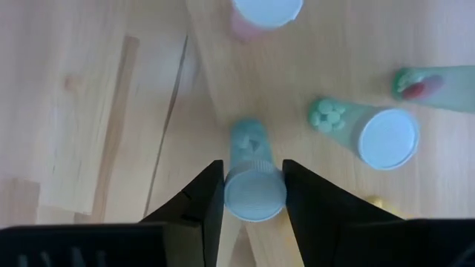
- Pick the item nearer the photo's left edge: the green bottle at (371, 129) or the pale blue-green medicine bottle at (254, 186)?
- the pale blue-green medicine bottle
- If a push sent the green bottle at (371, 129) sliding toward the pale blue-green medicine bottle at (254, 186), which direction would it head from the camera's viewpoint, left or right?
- left
